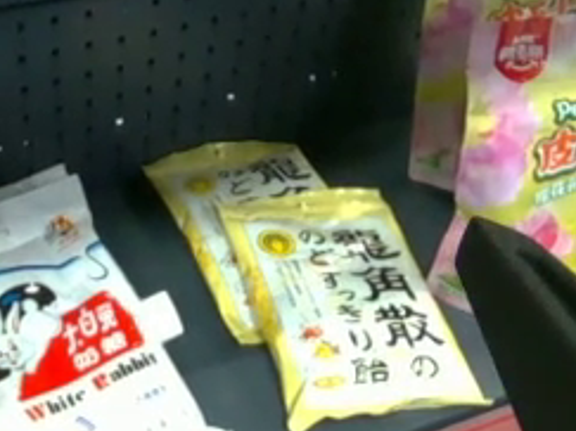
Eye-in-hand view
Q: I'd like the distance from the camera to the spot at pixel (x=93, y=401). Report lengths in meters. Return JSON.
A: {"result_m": 0.438}
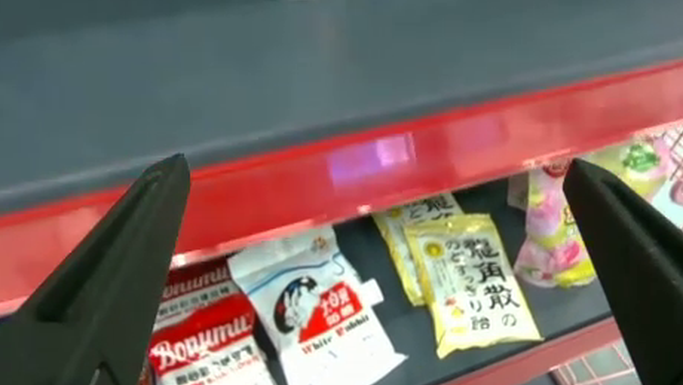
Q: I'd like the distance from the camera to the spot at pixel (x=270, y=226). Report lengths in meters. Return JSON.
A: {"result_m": 0.222}
